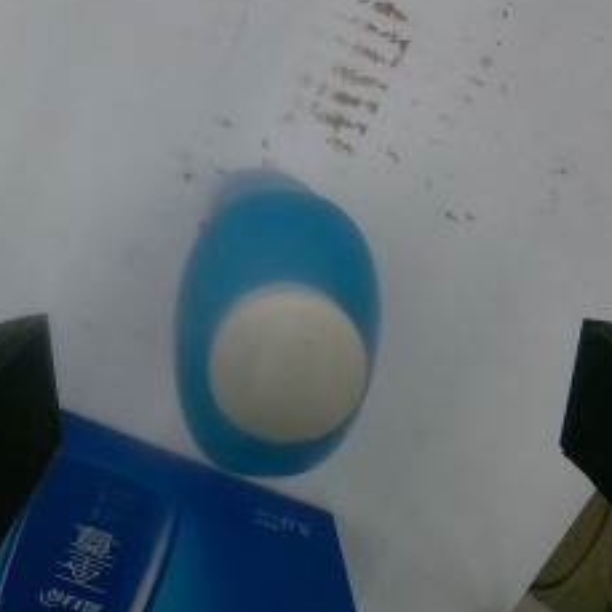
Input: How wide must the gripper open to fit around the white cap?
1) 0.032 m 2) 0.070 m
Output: 1) 0.032 m
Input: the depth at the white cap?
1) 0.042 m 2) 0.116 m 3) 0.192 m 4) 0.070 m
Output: 2) 0.116 m
